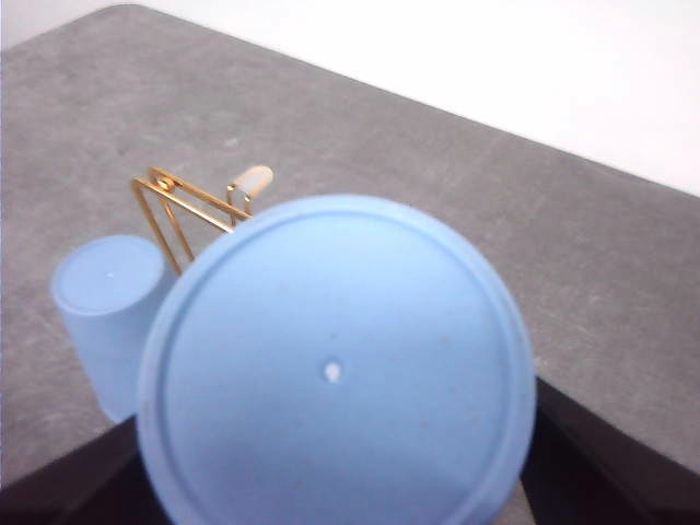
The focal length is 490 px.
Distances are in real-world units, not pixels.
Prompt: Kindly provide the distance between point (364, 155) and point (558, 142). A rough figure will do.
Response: 22 centimetres

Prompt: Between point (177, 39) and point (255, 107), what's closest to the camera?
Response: point (255, 107)

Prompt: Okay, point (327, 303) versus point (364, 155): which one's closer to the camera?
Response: point (327, 303)

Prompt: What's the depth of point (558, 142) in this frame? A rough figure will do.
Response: 56 centimetres

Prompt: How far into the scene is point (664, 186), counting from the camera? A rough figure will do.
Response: 52 centimetres

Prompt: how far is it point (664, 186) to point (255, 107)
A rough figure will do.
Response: 48 centimetres

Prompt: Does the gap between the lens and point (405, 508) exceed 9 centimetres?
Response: nope

